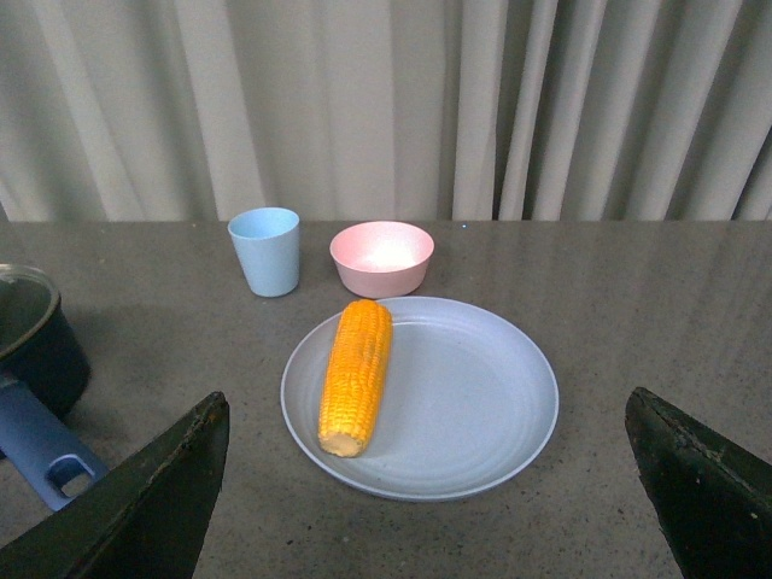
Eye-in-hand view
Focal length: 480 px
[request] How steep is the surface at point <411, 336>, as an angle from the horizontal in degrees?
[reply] 7 deg
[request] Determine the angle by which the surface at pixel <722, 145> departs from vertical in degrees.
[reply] 4 deg
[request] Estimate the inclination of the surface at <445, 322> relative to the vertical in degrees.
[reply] 46 deg
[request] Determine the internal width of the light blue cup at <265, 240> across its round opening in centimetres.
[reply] 7.0 centimetres
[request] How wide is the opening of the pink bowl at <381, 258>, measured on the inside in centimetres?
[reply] 10.6 centimetres
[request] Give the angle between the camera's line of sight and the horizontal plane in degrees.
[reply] 33 deg
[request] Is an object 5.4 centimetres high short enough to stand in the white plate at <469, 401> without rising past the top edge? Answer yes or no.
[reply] No
